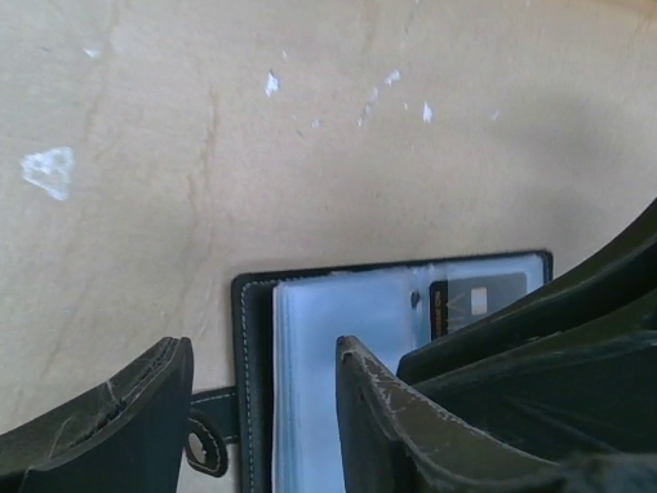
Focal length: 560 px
Question: How far does point (396, 60) lie from the point of view of this shot? Answer in a sentence.
Answer: In camera coordinates, point (396, 60) has a depth of 0.233 m.

Question: Quick one: point (363, 328) or point (114, 63), which is farther out from the camera? Answer in a sentence.
Answer: As for point (114, 63) and point (363, 328), the farther away is point (363, 328).

Question: How much further away from here is point (522, 156) than point (101, 16)? Answer in a sentence.
Answer: The range offset of point (522, 156) beyond point (101, 16) is 0.085 m.

Question: Estimate how far from the lens point (640, 226) is. Answer in a sentence.
Answer: The range from the camera to point (640, 226) is 0.166 m.

Question: Camera distance of point (377, 65)? Answer in a sentence.
Answer: The distance between the camera and point (377, 65) comes out to 0.229 m.

Question: Find the distance between point (396, 60) and point (363, 328). Answer in a sentence.
Answer: The straight-line distance between point (396, 60) and point (363, 328) is 0.111 m.

